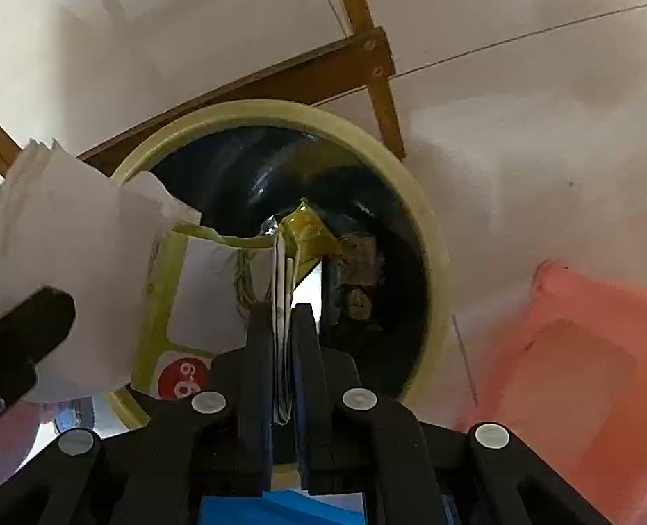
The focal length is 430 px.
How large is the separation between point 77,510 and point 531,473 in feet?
0.258

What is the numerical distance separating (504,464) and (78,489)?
7.5cm

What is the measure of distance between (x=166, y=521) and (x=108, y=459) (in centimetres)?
2.4

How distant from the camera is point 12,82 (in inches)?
24.15

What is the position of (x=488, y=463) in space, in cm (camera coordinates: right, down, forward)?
(3.1, 3.8, 7.0)

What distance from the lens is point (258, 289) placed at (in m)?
0.142

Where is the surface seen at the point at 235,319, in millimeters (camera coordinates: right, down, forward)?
(-29, 20, 141)

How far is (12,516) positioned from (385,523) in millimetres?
61

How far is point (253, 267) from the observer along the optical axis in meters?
0.143

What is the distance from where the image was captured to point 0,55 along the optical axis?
613 millimetres

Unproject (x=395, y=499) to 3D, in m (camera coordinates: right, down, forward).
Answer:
(0.012, 0.038, 0.061)

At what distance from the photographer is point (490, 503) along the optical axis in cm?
6.2

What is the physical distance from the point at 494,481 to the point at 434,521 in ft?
0.052

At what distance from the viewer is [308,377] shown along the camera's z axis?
9.6 cm

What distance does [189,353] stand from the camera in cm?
14.0

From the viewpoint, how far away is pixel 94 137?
599 millimetres

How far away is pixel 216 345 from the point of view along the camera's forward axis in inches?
5.51
